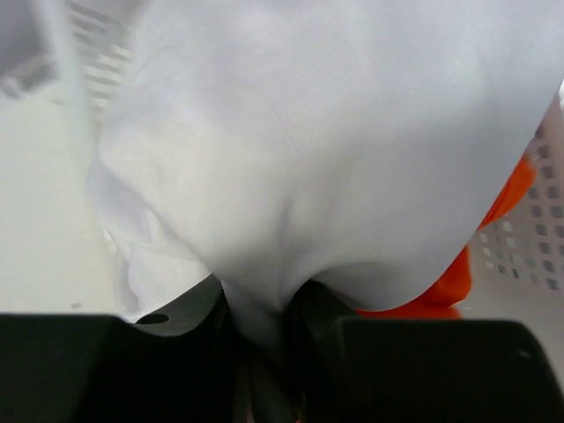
The Euclidean distance from the surface at (x=400, y=247) to the surface at (x=50, y=110) measures 400 mm.
For the surface at (x=531, y=309) versus the surface at (x=400, y=247), the deeper object is the surface at (x=531, y=309).
Out of the surface at (x=347, y=214) and the surface at (x=76, y=113), the one further from the camera is the surface at (x=76, y=113).
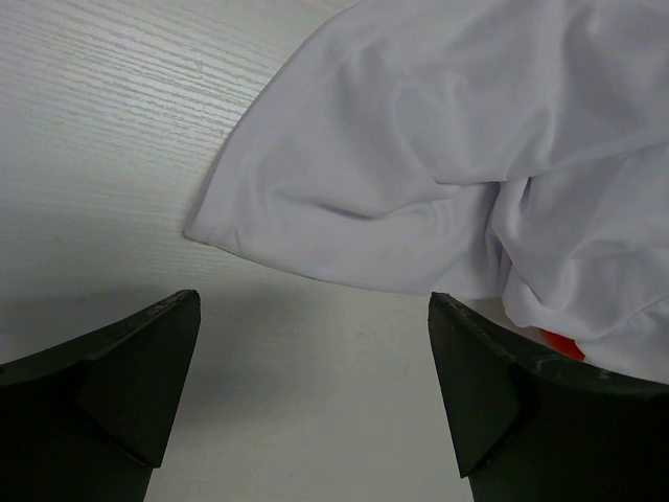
The Euclidean distance from the surface at (x=372, y=208) to the surface at (x=193, y=397) measures 142 mm.
For the surface at (x=243, y=210) versus the surface at (x=188, y=333), the deeper object is the surface at (x=243, y=210).
Out of the surface at (x=152, y=260) and the surface at (x=372, y=208), the one further from the camera is the surface at (x=372, y=208).
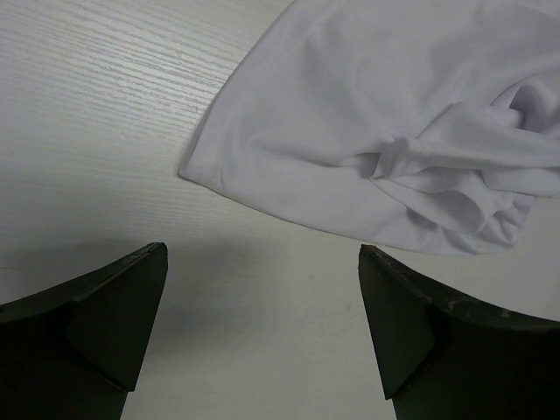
The Euclidean distance from the surface at (x=326, y=105) to the surface at (x=79, y=340) measures 200 mm.
For the surface at (x=269, y=383) versus the surface at (x=166, y=199), the deeper object is the surface at (x=269, y=383).
Out of the surface at (x=79, y=340) and the surface at (x=461, y=94), the one further from the camera is the surface at (x=461, y=94).
